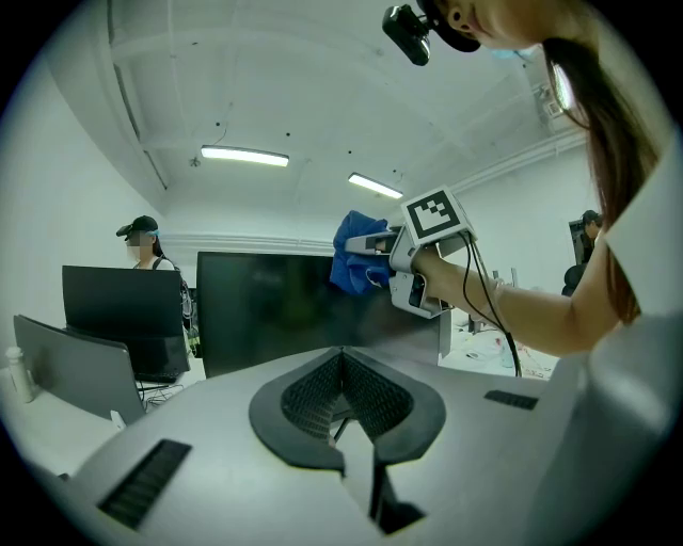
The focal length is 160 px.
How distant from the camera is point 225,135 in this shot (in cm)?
172.4

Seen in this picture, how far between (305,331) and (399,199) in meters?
4.35

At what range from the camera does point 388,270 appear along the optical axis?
24.6 cm

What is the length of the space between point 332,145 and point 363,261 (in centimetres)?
289.0

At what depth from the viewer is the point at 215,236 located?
2.56 m

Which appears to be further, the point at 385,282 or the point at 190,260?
the point at 190,260

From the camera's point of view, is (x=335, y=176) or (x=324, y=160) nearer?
(x=324, y=160)

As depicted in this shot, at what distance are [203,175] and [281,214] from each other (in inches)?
70.01

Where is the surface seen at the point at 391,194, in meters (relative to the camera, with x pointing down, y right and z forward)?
(-1.406, 0.968, 2.804)

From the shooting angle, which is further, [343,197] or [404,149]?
[343,197]

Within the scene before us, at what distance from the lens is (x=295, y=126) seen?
1872mm

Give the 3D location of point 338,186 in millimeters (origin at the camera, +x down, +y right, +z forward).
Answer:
(-1832, -18, 3320)

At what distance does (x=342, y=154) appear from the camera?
2496mm

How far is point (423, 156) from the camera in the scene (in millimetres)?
2453

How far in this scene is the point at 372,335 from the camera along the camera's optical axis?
0.34 m

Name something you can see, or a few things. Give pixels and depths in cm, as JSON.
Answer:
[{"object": "blue cloth", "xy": [358, 260], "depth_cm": 27.3}]

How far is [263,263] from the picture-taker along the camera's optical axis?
252 millimetres

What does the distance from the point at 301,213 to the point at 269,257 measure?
3.43m
